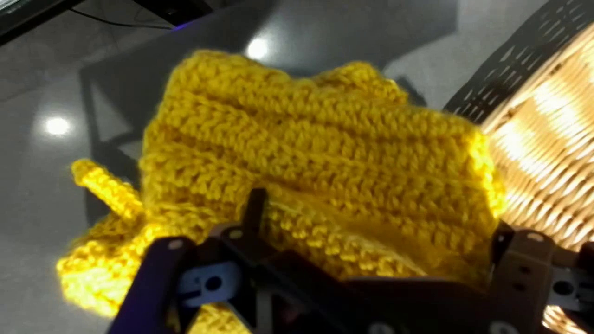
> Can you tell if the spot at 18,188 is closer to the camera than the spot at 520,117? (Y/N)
N
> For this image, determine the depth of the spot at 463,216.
0.126 m
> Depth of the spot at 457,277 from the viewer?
0.121 m
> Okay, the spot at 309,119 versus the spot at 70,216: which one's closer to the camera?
The spot at 309,119
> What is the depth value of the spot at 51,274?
0.217 m
